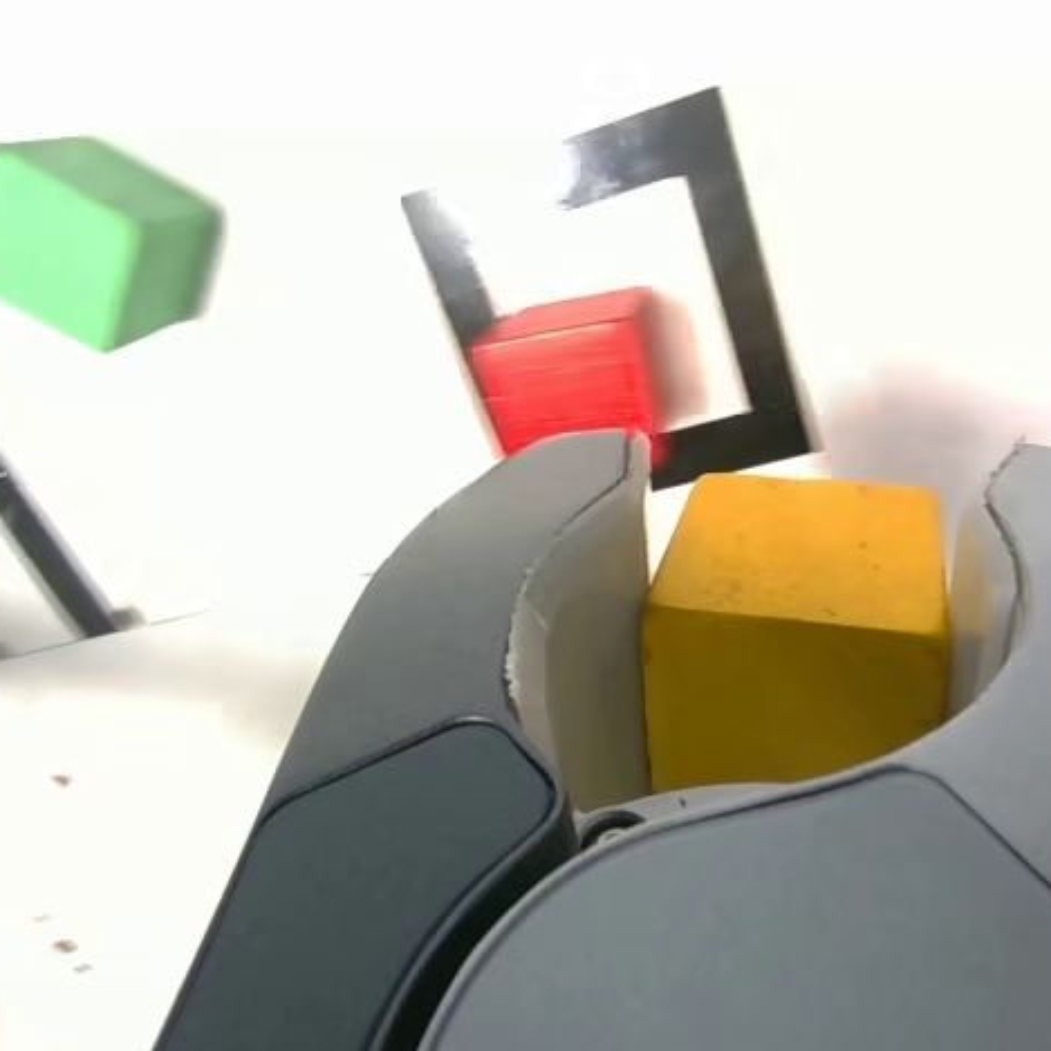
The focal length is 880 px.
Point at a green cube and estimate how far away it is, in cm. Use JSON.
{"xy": [95, 240], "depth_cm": 22.0}
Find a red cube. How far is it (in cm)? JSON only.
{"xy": [568, 373], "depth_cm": 22.1}
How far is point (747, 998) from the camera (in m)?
0.050
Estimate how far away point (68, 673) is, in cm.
34.4
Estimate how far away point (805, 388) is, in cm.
25.9
